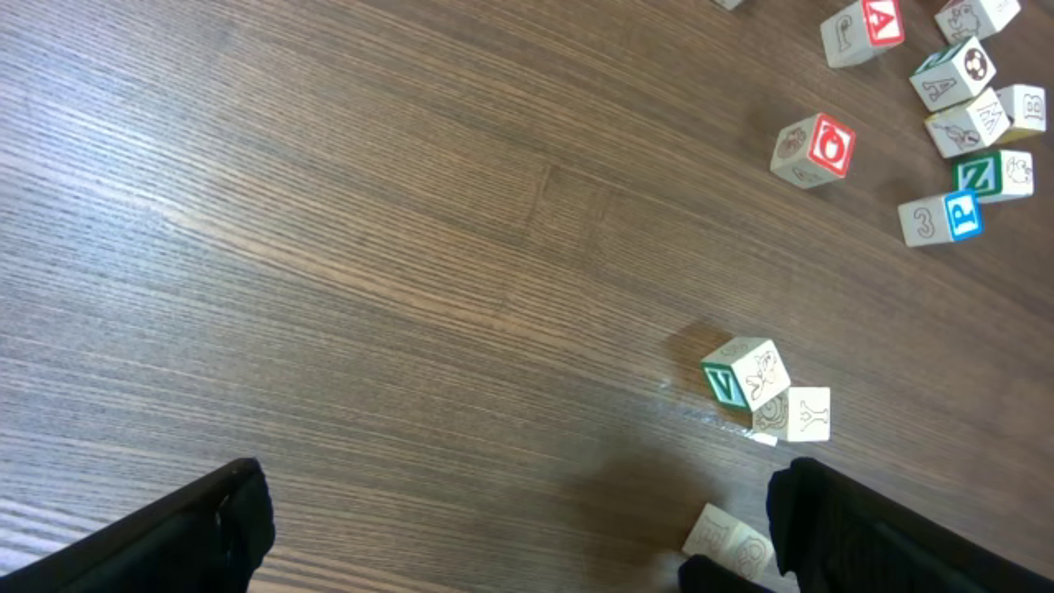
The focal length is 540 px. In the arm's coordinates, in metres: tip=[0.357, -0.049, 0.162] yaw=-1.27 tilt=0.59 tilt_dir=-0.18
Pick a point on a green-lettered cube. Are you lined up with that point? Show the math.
Green-lettered cube: pixel (745, 374)
Spot straight below the gripper: (418, 387)
Error right in the image ≈ 0.167 m
Error up in the image ≈ 0.006 m
Image right, in the arm's axes = (cos(yaw), sin(yaw)) = (cos(-1.27), sin(-1.27)) = (0.296, -0.955)
Image up, in the arm's axes = (-sin(yaw), cos(yaw)) = (0.955, 0.296)
Move = error right · image right + error up · image up = 0.167 · (0.296, -0.955) + 0.006 · (0.955, 0.296) = (0.055, -0.158) m
Goal = tip + move = (0.357, -0.049) + (0.055, -0.158) = (0.412, -0.207) m
Distance to move = √(0.055² + (-0.158)²) = 0.167 m
Lined up (within 0.02 m)? 0.167 ≥ 0.02, so no
